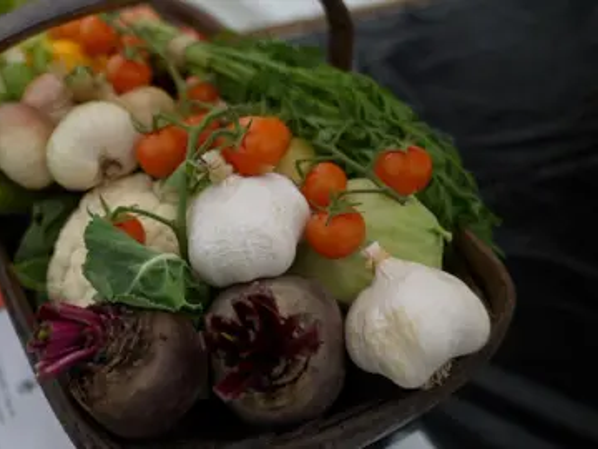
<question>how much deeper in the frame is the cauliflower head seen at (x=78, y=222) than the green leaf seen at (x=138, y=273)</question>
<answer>11.1 cm</answer>
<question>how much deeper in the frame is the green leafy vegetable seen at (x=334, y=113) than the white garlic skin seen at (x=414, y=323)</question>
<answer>12.7 cm</answer>
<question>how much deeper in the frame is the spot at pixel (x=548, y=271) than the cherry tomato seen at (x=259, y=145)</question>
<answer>17.8 cm</answer>
